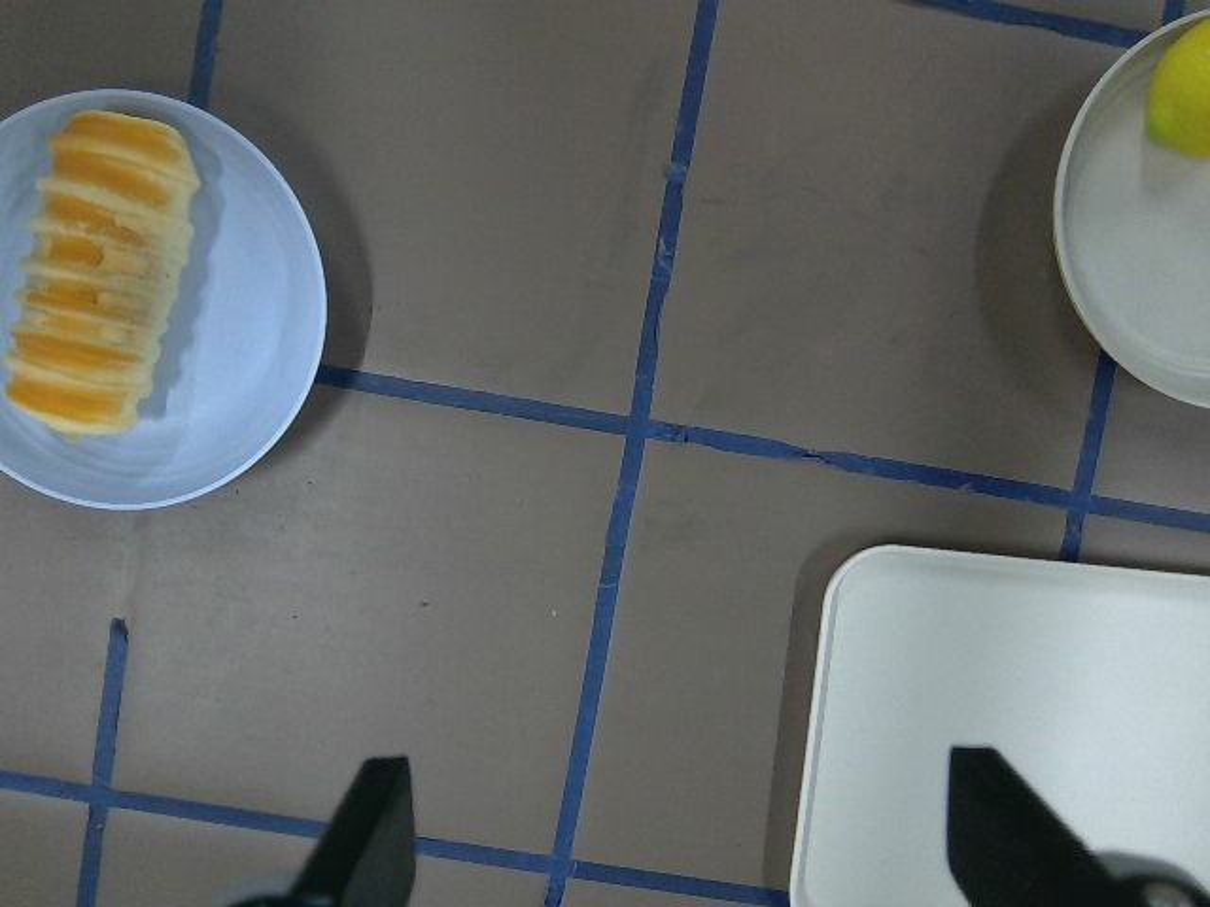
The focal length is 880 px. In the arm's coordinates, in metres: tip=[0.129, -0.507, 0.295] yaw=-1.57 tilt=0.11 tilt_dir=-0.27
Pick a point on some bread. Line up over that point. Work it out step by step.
Bread: pixel (93, 273)
Where the gripper would land: (618, 561)
Gap right in the picture ≈ -0.236 m
Gap up in the picture ≈ 0.142 m
Picture right, in the arm's axes = (cos(yaw), sin(yaw)) = (cos(-1.57), sin(-1.57)) = (0.001, -1.000)
Picture up, in the arm's axes = (-sin(yaw), cos(yaw)) = (1.000, 0.001)
Move = gap right × picture right + gap up × picture up = -0.236 × (0.001, -1.000) + 0.142 × (1.000, 0.001) = (0.142, 0.236) m
New position = tip + move = (0.129, -0.507) + (0.142, 0.236) = (0.271, -0.271) m
Distance to move = √(0.142² + 0.236²) = 0.275 m
Lined up to begin with (within 0.02 m)? 0.275 ≥ 0.02, so no
